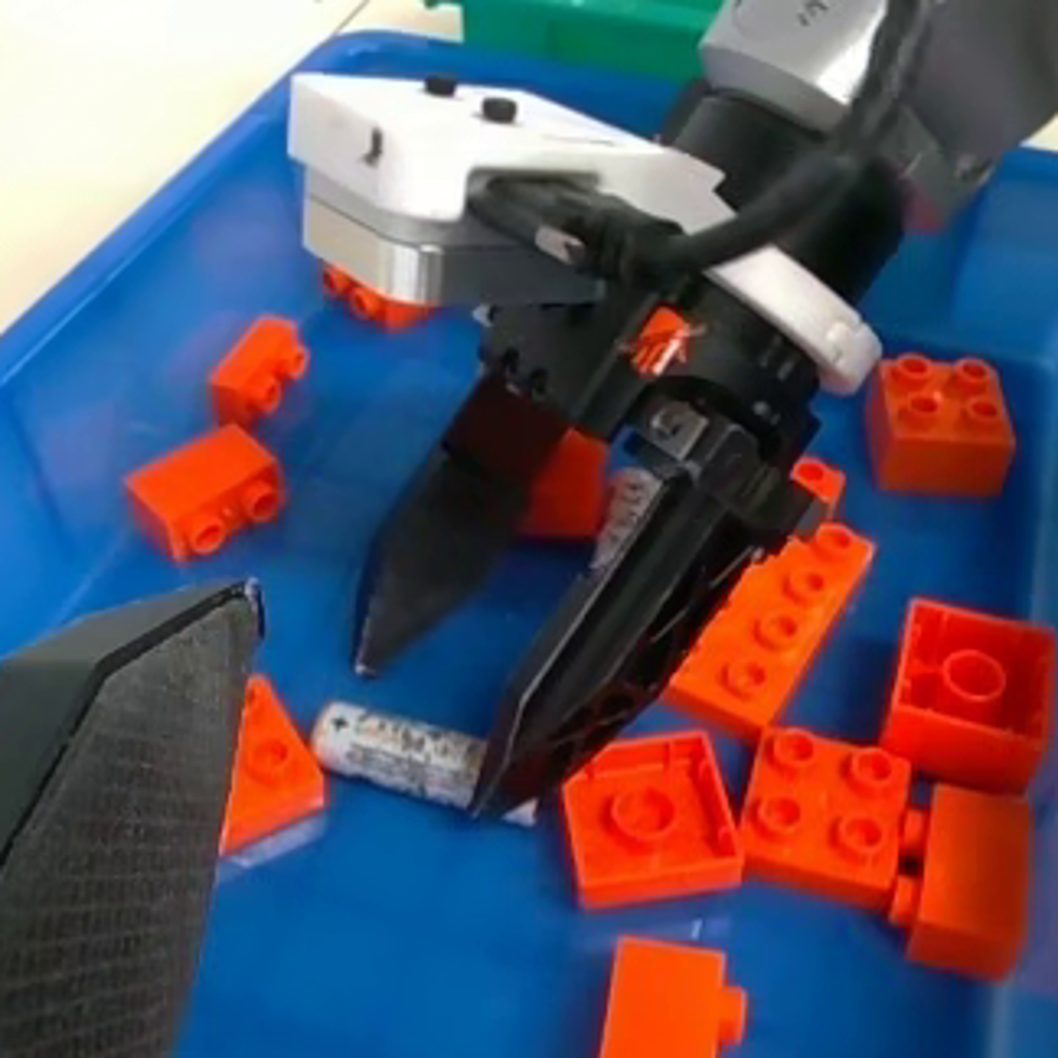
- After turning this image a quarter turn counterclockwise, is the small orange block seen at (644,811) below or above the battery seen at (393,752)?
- Above
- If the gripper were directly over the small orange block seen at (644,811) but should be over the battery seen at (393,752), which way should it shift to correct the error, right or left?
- Left
